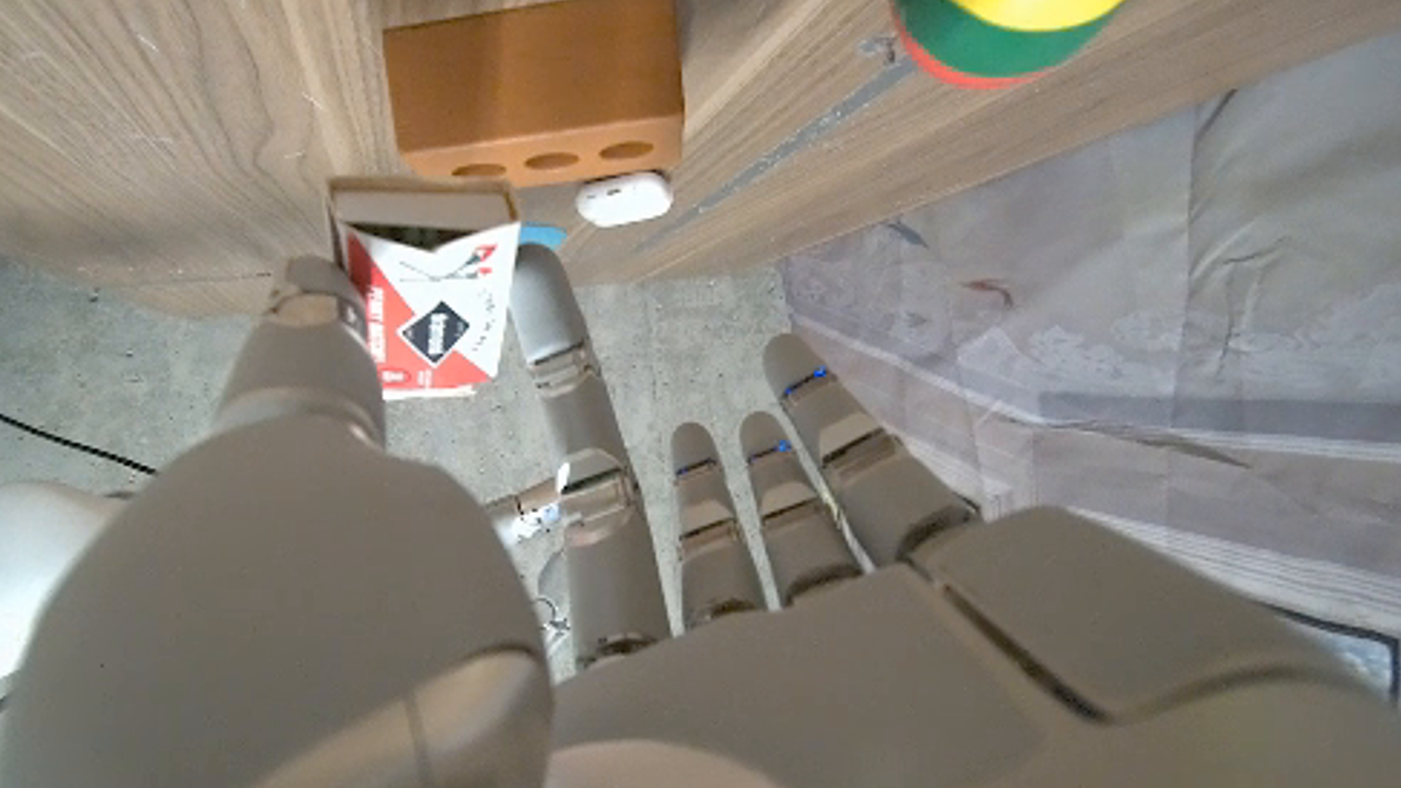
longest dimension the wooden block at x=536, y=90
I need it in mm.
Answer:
97 millimetres
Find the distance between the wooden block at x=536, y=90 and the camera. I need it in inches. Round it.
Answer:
9 inches
